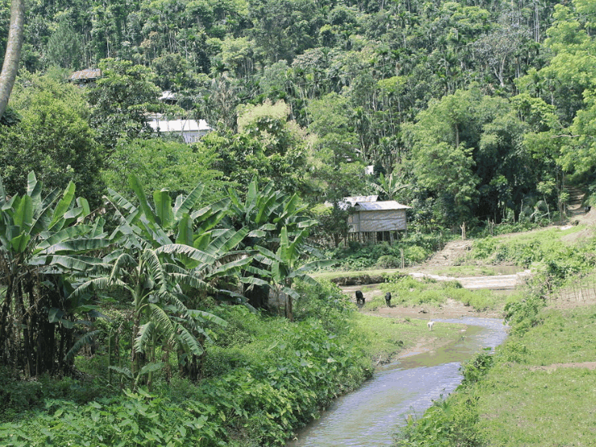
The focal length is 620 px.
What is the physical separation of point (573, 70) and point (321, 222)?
937 inches

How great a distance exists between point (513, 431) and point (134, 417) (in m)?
5.22

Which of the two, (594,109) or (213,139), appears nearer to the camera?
(213,139)

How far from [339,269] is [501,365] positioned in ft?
87.2

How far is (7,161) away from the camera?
19.3 metres

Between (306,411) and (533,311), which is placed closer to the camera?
(306,411)

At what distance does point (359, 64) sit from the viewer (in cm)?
6825

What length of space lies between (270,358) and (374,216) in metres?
32.1

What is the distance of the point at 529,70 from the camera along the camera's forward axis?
55512 mm

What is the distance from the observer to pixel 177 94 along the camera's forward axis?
72554 millimetres

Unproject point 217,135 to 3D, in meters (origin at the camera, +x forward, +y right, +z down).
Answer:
(28.53, -3.70, -4.05)

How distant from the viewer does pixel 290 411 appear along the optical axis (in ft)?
37.0

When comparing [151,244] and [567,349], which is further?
[567,349]

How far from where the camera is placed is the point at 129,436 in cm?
778

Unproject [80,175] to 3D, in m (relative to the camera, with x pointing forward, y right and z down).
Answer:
(20.07, -7.11, -1.58)

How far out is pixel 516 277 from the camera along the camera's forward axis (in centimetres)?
2971

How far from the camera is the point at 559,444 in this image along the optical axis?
8.09 metres

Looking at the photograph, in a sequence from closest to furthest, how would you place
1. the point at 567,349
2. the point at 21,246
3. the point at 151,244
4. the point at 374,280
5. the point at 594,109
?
the point at 21,246 < the point at 151,244 < the point at 567,349 < the point at 374,280 < the point at 594,109

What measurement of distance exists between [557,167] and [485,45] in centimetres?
2668

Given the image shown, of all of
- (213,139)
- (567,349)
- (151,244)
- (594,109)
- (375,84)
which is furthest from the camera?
(375,84)

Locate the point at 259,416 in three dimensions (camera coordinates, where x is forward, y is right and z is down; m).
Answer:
(10.42, -0.64, 3.25)

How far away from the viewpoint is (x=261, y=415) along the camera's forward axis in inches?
413

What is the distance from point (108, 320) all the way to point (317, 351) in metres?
5.04
